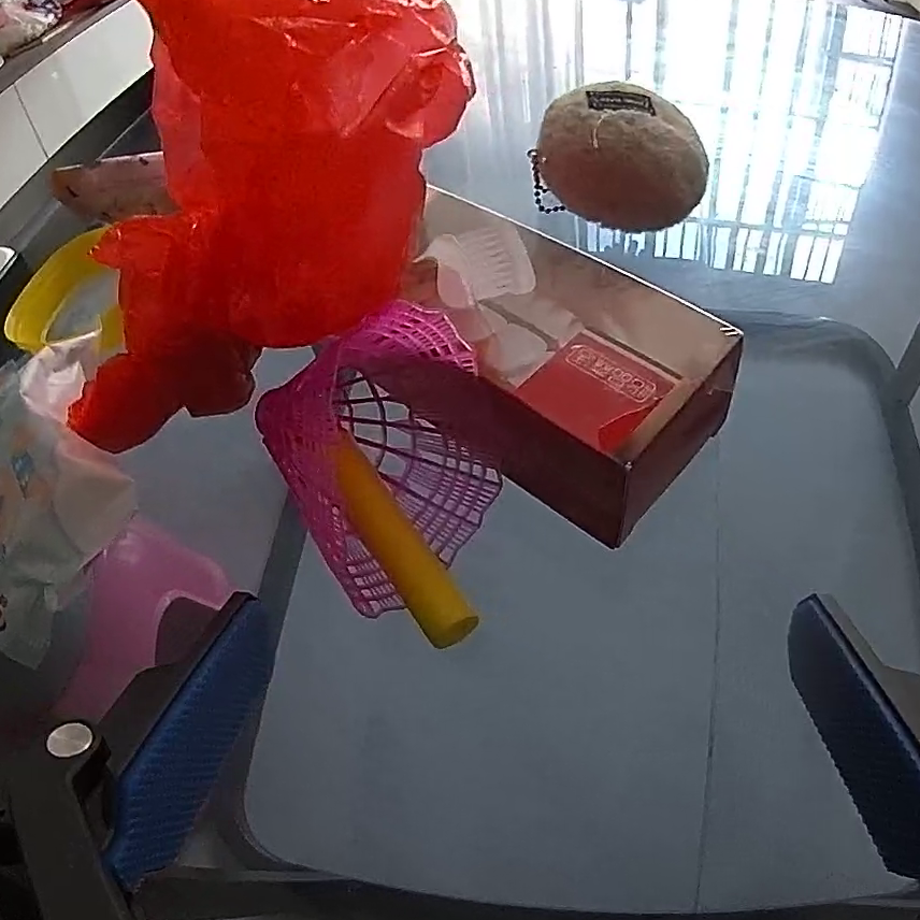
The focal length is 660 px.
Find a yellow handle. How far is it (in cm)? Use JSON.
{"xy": [406, 556], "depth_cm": 14.9}
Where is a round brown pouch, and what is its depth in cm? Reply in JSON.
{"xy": [622, 160], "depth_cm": 21.0}
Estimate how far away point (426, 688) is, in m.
0.15
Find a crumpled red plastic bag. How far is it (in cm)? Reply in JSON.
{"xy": [289, 187], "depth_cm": 11.2}
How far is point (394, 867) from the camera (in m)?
0.12
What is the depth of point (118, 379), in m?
0.16
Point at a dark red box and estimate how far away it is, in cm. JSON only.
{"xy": [590, 402], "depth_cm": 14.5}
